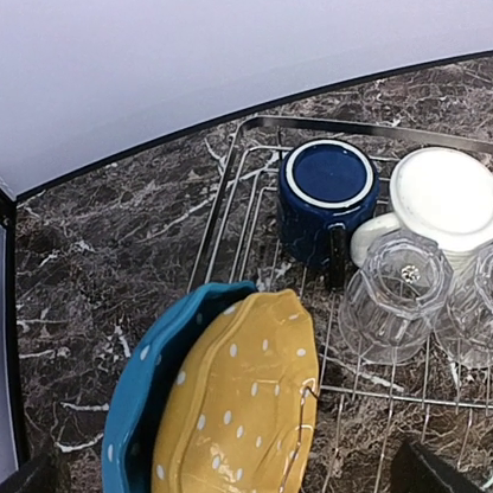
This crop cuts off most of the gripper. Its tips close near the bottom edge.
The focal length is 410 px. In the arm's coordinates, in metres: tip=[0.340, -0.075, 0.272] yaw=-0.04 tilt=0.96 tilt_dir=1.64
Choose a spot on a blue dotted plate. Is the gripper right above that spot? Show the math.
Blue dotted plate: pixel (139, 401)
Where the gripper would land: (273, 469)
Offset right in the image ≈ -0.048 m
Offset up in the image ≈ 0.029 m
Image right, in the arm's axes = (cos(yaw), sin(yaw)) = (cos(-0.04), sin(-0.04)) = (0.999, -0.040)
Image up, in the arm's axes = (-sin(yaw), cos(yaw)) = (0.040, 0.999)
Move = offset right × image right + offset up × image up = -0.048 × (0.999, -0.040) + 0.029 × (0.040, 0.999) = (-0.047, 0.031) m
Target = tip + move = (0.340, -0.075) + (-0.047, 0.031) = (0.293, -0.044) m
Distance to move = √((-0.047)² + 0.031²) = 0.056 m
Lined up (within 0.02 m)? 0.056 ≥ 0.02, so no
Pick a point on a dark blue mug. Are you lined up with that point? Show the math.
Dark blue mug: pixel (328, 178)
Where the gripper would land: (273, 469)
Offset right in the image ≈ 0.060 m
Offset up in the image ≈ 0.207 m
Image right, in the arm's axes = (cos(yaw), sin(yaw)) = (cos(-0.04), sin(-0.04)) = (0.999, -0.040)
Image up, in the arm's axes = (-sin(yaw), cos(yaw)) = (0.040, 0.999)
Move = offset right × image right + offset up × image up = 0.060 × (0.999, -0.040) + 0.207 × (0.040, 0.999) = (0.068, 0.204) m
Target = tip + move = (0.340, -0.075) + (0.068, 0.204) = (0.408, 0.129) m
Distance to move = √(0.068² + 0.204²) = 0.215 m
Lined up (within 0.02 m)? 0.215 ≥ 0.02, so no
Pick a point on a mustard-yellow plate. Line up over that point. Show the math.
Mustard-yellow plate: pixel (236, 430)
Where the gripper would land: (273, 469)
Offset right in the image ≈ -0.018 m
Offset up in the image ≈ 0.023 m
Image right, in the arm's axes = (cos(yaw), sin(yaw)) = (cos(-0.04), sin(-0.04)) = (0.999, -0.040)
Image up, in the arm's axes = (-sin(yaw), cos(yaw)) = (0.040, 0.999)
Move = offset right × image right + offset up × image up = -0.018 × (0.999, -0.040) + 0.023 × (0.040, 0.999) = (-0.017, 0.024) m
Target = tip + move = (0.340, -0.075) + (-0.017, 0.024) = (0.323, -0.051) m
Distance to move = √((-0.017)² + 0.024²) = 0.029 m
Lined up to begin with (within 0.02 m)? 0.029 ≥ 0.02, so no
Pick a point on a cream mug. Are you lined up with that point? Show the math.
Cream mug: pixel (447, 198)
Where the gripper would land: (273, 469)
Offset right in the image ≈ 0.151 m
Offset up in the image ≈ 0.177 m
Image right, in the arm's axes = (cos(yaw), sin(yaw)) = (cos(-0.04), sin(-0.04)) = (0.999, -0.040)
Image up, in the arm's axes = (-sin(yaw), cos(yaw)) = (0.040, 0.999)
Move = offset right × image right + offset up × image up = 0.151 × (0.999, -0.040) + 0.177 × (0.040, 0.999) = (0.158, 0.171) m
Target = tip + move = (0.340, -0.075) + (0.158, 0.171) = (0.498, 0.096) m
Distance to move = √(0.158² + 0.171²) = 0.233 m
Lined up (within 0.02 m)? 0.233 ≥ 0.02, so no
